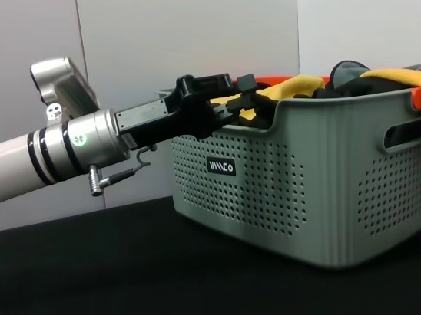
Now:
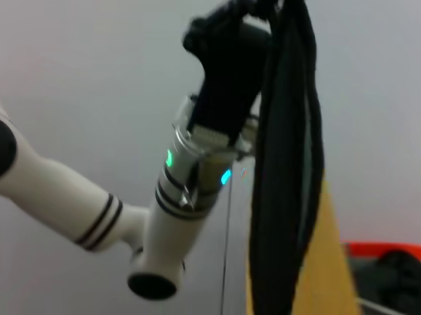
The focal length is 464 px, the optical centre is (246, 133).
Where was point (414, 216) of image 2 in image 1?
[265, 49]
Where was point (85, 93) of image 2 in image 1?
out of view
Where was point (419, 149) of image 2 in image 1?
out of view
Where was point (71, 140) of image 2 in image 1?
out of view
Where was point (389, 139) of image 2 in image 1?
out of view
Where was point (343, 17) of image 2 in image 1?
out of view
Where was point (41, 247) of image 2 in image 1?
out of view
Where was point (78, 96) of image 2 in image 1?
out of view
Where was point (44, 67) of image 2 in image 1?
out of view
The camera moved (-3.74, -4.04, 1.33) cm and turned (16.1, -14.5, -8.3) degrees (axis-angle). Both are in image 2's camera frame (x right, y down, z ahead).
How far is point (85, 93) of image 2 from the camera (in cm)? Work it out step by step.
In image 1: out of view, so can't triangulate
Estimated depth: about 73.7 cm
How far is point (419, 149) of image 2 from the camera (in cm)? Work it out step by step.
In image 1: out of view, so can't triangulate
Estimated depth: about 85.3 cm
